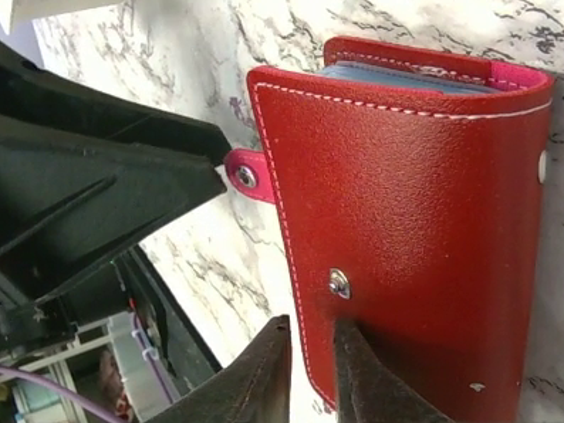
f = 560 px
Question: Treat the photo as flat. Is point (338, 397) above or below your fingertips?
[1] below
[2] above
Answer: [1]

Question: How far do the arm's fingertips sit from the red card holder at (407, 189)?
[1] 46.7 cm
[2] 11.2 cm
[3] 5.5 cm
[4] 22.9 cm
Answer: [3]

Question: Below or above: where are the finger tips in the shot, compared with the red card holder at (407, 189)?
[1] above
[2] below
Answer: [2]

